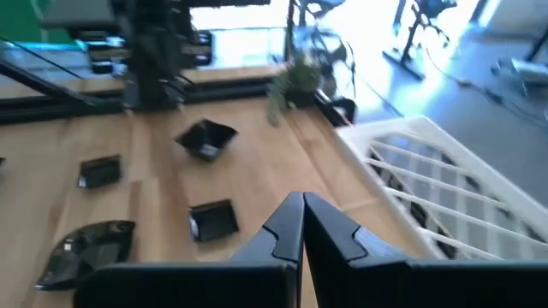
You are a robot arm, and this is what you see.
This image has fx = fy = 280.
Can you tell me which is farther away, the spot at pixel (166, 51) or the spot at pixel (193, 174)?
The spot at pixel (193, 174).

Can you tell me which is farther away, the spot at pixel (427, 62) or the spot at pixel (425, 122)?
The spot at pixel (427, 62).

Tell me the distance from the viewpoint to the spot at pixel (195, 222).
400 millimetres.

depth from camera for the spot at pixel (153, 198)
432 millimetres.

The spot at pixel (233, 194): less than 1000 millimetres from camera? Return a boolean.
True

